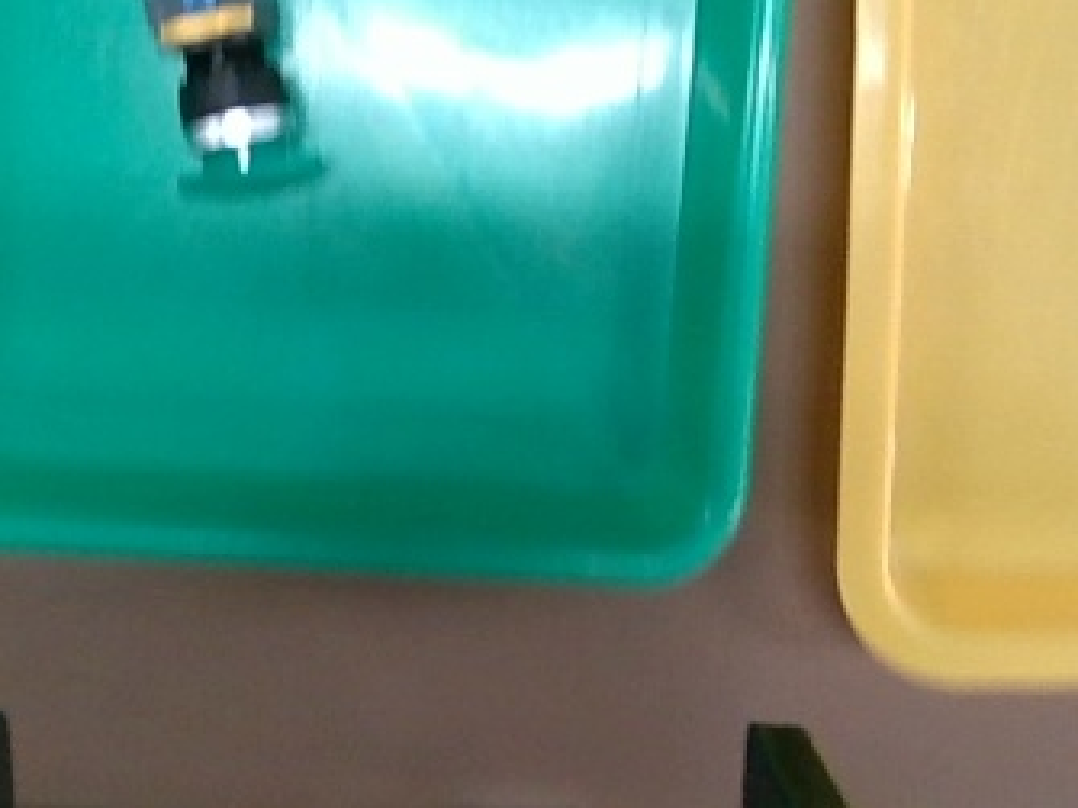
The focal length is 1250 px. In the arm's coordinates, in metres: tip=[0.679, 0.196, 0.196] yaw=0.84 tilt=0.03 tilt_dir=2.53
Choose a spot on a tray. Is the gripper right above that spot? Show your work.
Tray: pixel (497, 394)
Spot straight below the gripper: (430, 446)
Gap right in the image ≈ 0.019 m
Gap up in the image ≈ 0.015 m
Image right, in the arm's axes = (cos(yaw), sin(yaw)) = (cos(0.84), sin(0.84)) = (0.667, 0.745)
Image up, in the arm's axes = (-sin(yaw), cos(yaw)) = (-0.745, 0.667)
Move = gap right × image right + gap up × image up = 0.019 × (0.667, 0.745) + 0.015 × (-0.745, 0.667) = (0.001, 0.024) m
Goal = tip + move = (0.679, 0.196) + (0.001, 0.024) = (0.680, 0.220) m
Distance to move = √(0.001² + 0.024²) = 0.024 m
Lined up (within 0.02 m)? 0.024 ≥ 0.02, so no
